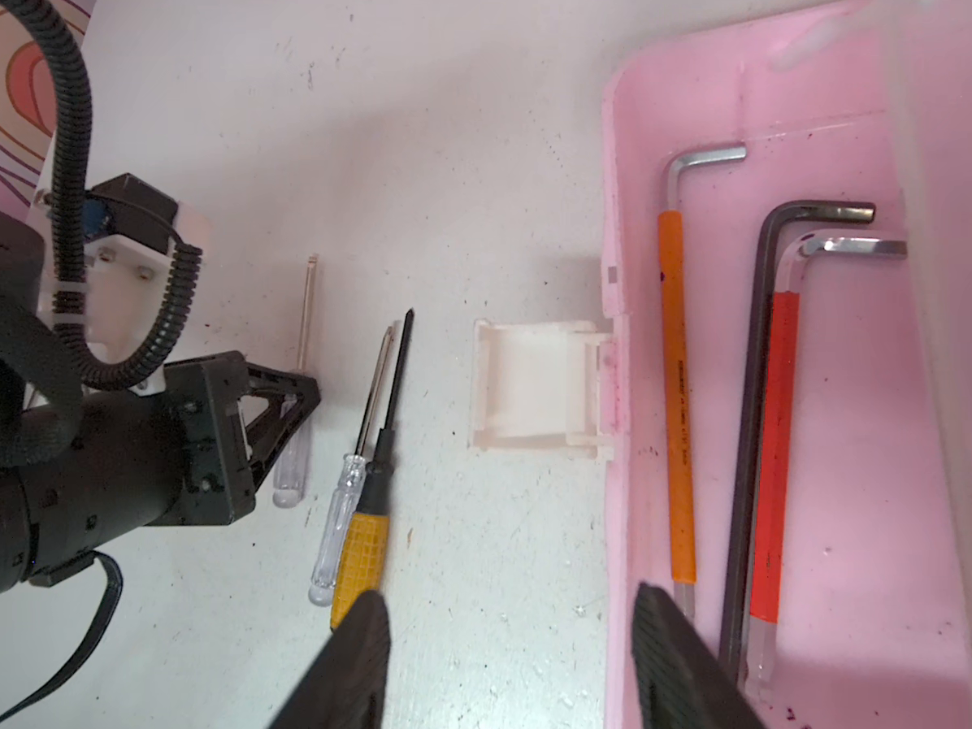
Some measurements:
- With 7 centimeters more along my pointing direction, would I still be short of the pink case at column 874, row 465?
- yes
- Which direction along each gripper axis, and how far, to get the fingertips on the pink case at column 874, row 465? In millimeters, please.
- 157 millimeters right / 68 millimeters down / 110 millimeters forward
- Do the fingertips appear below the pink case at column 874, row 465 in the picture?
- yes
